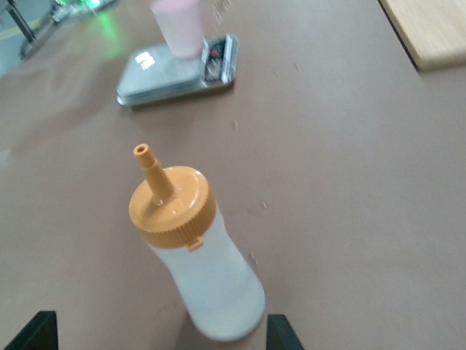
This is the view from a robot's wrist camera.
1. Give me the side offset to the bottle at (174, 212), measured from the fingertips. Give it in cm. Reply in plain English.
Maybe 0.3 cm to the right.
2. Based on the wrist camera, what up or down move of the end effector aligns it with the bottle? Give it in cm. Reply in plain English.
Roughly 4.2 cm up.
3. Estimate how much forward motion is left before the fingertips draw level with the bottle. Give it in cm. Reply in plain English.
4.8 cm or so.
